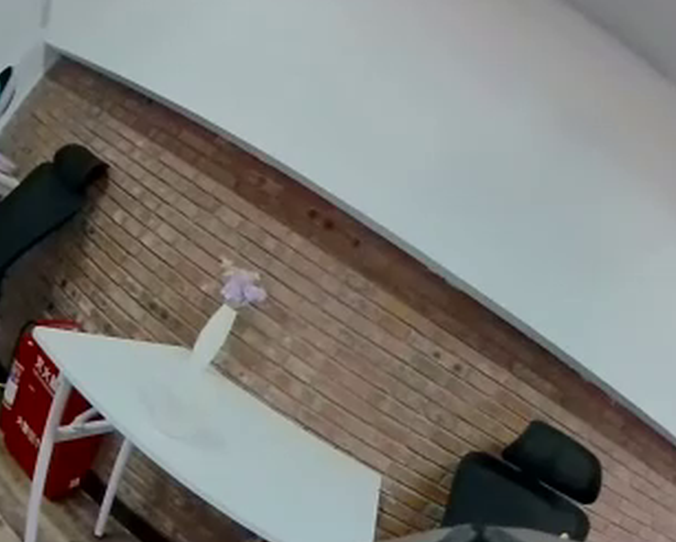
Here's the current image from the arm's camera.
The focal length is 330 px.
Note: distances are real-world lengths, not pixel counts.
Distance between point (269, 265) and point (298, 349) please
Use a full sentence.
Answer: Between point (269, 265) and point (298, 349), the distance is 323 mm.
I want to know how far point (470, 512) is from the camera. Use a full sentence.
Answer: Point (470, 512) lies at roughly 788 mm from the camera.
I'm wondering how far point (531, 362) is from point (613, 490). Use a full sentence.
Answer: The actual distance between point (613, 490) and point (531, 362) is close to 682 mm.
